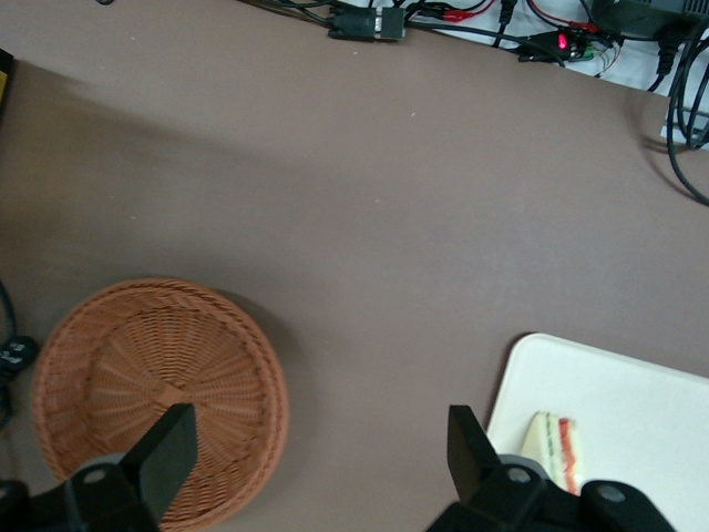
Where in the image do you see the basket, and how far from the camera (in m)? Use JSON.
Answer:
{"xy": [155, 388], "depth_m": 0.521}

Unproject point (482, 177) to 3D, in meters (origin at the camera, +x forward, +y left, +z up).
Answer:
(0.519, -0.151, 0.114)

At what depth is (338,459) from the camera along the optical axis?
0.537 meters

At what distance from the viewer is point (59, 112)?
52.4 centimetres

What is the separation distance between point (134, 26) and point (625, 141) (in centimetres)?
61.0

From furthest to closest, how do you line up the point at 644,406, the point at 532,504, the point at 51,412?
the point at 644,406
the point at 51,412
the point at 532,504

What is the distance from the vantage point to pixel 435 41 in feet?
1.685

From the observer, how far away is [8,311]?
0.529 metres

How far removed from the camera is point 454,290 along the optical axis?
0.525 m

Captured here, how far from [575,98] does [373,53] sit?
0.814 ft

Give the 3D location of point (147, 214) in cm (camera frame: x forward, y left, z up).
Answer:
(52.8, 25.9, 7.1)

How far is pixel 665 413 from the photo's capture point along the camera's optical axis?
526 mm

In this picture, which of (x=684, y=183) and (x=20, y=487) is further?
(x=684, y=183)

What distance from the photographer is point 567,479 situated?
0.475 meters

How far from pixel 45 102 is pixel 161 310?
0.294m

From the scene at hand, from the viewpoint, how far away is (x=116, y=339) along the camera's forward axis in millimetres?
519

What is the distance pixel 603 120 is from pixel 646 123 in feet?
0.169

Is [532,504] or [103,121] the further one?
[103,121]
